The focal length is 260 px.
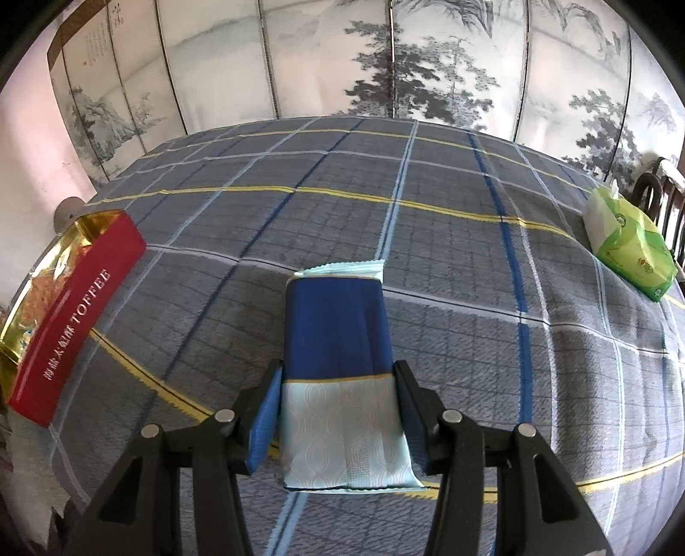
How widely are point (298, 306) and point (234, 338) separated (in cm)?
5.4

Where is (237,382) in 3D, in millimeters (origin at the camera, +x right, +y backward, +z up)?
(-56, -133, -48)

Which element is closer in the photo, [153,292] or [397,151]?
[153,292]

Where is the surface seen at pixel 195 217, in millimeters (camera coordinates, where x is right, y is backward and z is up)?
(-154, -248, 86)

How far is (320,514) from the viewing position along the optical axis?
0.089m

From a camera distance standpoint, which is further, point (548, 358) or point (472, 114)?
point (472, 114)

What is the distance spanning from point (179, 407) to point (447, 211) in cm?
25.8

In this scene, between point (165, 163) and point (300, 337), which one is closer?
point (300, 337)

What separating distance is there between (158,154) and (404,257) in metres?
0.694

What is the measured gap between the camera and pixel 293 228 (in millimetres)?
214

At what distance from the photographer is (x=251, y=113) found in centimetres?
90.6

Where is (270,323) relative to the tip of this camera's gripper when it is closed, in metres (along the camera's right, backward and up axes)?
(-0.042, -0.027, 0.019)

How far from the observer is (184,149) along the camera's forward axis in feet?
1.501

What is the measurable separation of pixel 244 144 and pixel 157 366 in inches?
16.07

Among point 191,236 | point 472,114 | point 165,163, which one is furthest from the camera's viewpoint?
point 472,114

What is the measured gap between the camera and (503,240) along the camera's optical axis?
7.44 inches

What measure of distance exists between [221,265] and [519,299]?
8.82 inches

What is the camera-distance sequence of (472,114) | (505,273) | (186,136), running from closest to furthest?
(505,273) → (186,136) → (472,114)

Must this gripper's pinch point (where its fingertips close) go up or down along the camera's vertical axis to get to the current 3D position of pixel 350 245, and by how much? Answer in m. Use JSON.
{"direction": "up", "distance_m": 0.075}

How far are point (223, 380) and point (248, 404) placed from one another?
6.1cm

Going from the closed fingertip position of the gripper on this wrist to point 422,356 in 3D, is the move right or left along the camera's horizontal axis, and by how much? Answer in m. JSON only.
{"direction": "right", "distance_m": 0.046}

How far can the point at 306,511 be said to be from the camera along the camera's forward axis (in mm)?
90

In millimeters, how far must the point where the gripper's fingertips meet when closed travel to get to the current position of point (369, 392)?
28

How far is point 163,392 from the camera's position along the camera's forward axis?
0.421ft

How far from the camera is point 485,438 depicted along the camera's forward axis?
0.068 m

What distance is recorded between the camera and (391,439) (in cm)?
9.2

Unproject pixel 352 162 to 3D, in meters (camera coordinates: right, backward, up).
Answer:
(0.019, -0.293, 0.164)
